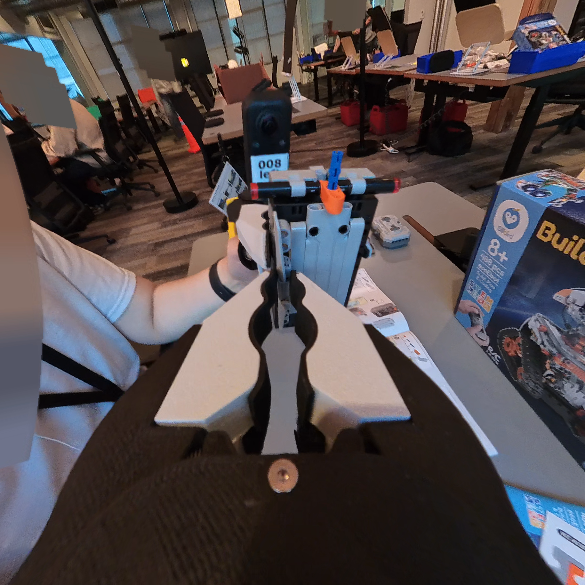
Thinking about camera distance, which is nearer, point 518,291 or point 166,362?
point 166,362

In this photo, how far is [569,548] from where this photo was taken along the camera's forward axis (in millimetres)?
233

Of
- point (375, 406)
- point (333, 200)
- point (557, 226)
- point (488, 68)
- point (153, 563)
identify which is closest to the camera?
point (153, 563)

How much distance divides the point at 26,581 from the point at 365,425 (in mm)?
66

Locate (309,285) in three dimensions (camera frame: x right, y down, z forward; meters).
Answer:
(0.008, -0.003, 0.119)

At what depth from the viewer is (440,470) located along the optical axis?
5.4cm

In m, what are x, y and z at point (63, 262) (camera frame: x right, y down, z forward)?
(-0.298, -0.039, 0.331)

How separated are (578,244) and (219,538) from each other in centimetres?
32.7

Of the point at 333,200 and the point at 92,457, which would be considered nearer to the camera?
the point at 92,457

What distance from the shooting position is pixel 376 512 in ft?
0.148

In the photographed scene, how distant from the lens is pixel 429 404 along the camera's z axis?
6.7 cm

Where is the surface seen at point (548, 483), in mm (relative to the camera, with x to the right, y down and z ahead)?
(265, 199, 270)

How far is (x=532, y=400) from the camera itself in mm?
316

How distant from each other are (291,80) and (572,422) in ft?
7.472

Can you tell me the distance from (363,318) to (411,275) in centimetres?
16.3

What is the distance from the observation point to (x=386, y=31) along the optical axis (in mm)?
2669

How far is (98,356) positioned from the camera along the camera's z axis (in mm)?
354

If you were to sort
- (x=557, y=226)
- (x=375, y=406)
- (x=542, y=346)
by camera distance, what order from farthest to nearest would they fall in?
(x=542, y=346) → (x=557, y=226) → (x=375, y=406)

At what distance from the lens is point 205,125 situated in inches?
68.17

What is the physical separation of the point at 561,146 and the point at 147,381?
3.679 metres

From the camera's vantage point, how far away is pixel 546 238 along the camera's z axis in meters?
0.251

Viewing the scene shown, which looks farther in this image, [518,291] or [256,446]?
[256,446]

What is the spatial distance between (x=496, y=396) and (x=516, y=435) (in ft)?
0.151
